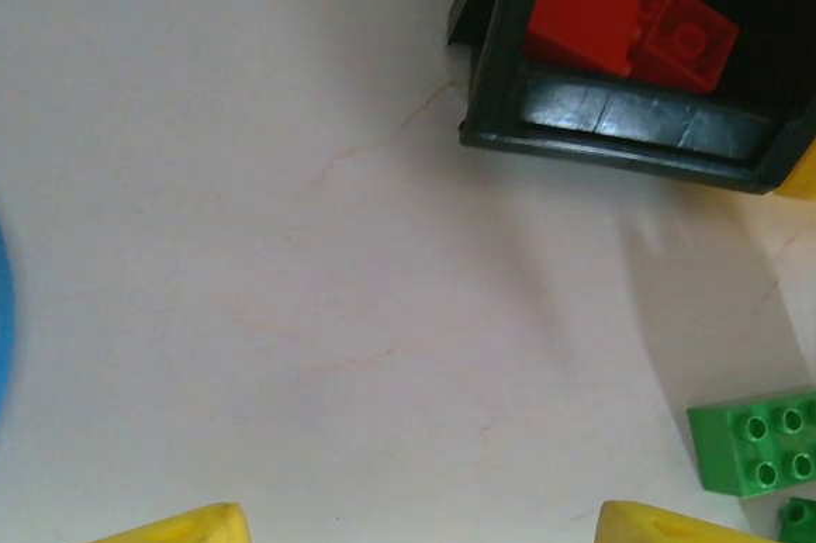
In the camera's view, which direction should the gripper travel to reach the red block at <683, 52>, left or right? Return JSON.
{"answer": "right"}

In the camera's view, which way, left or right, should the green brick at <764, 445> be pushed to move it away from the gripper? Return JSON.
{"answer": "right"}

